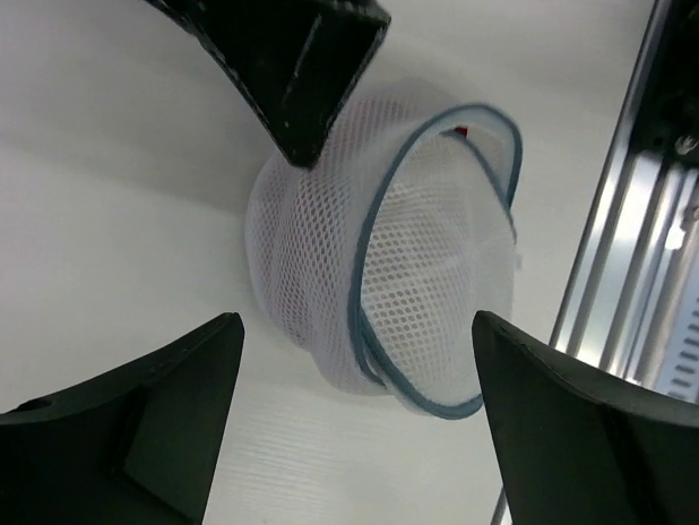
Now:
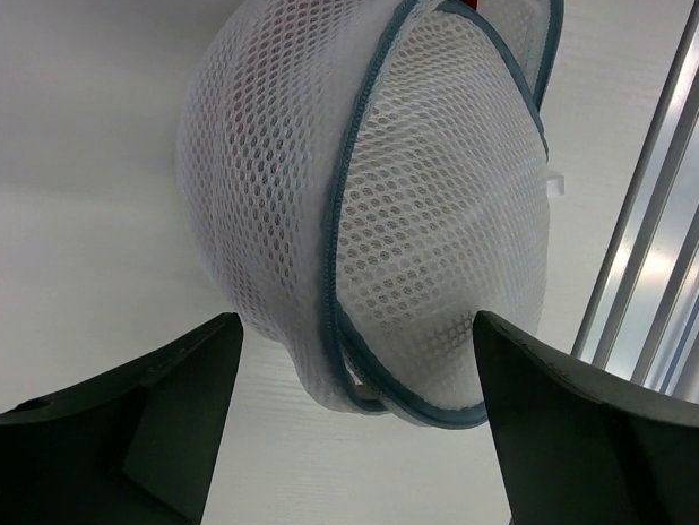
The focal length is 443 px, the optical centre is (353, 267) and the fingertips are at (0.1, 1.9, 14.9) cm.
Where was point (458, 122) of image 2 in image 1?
[447, 203]
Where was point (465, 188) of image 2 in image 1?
[448, 244]
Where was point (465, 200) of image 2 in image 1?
[447, 252]
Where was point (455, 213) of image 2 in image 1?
[439, 259]
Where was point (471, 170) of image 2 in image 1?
[453, 234]
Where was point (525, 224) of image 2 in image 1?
[489, 276]
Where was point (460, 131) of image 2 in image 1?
[448, 209]
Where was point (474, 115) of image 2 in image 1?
[458, 201]
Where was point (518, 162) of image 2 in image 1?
[488, 235]
